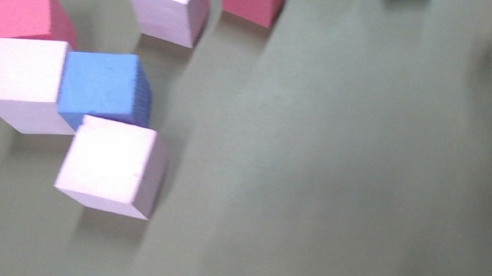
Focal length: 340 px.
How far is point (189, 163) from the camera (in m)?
0.328
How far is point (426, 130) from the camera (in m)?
0.359
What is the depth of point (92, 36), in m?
0.363
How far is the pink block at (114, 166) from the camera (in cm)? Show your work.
Actual size ≈ 7.9 cm
Opposite edges: (67, 155), (162, 179)
Size in pixels = sqrt((162 - 67)^2 + (179 - 155)^2) = 98 px
Depth = focal length * actual size / size in pixels = 340 * 7.9 / 98 = 27.4 cm
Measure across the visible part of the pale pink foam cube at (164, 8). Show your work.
Actual size ≈ 7.9 cm
Opposite edges: (133, 8), (209, 8)
Size in pixels = 209 - 133 = 76 px
